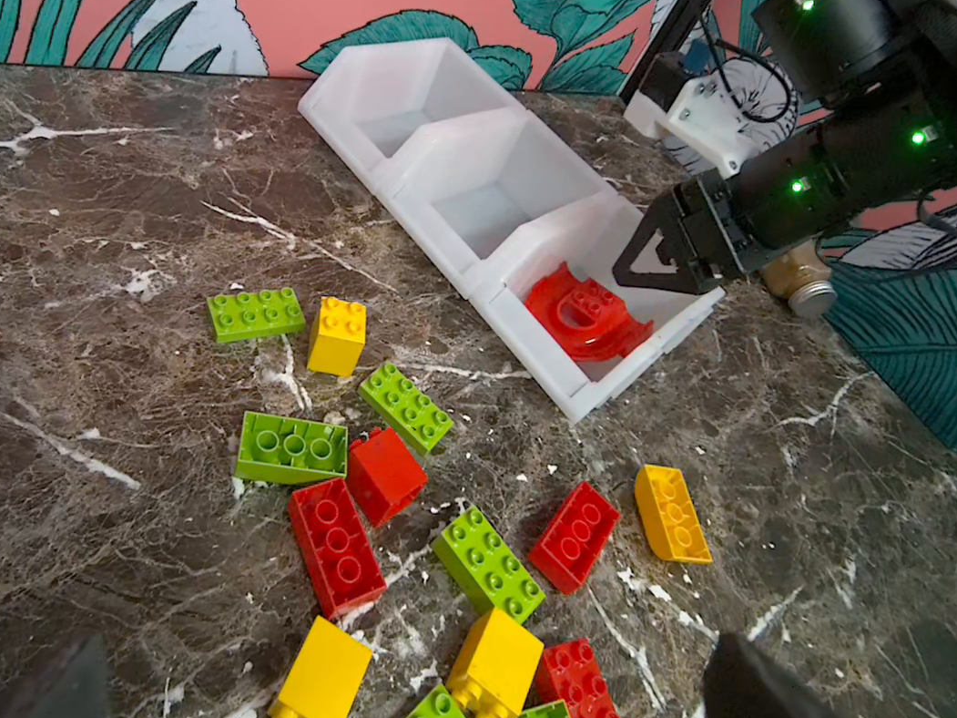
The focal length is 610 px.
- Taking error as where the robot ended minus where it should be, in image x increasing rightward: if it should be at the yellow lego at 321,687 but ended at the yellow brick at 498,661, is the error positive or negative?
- Positive.
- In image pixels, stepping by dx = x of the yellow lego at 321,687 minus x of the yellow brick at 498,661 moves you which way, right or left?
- Left.
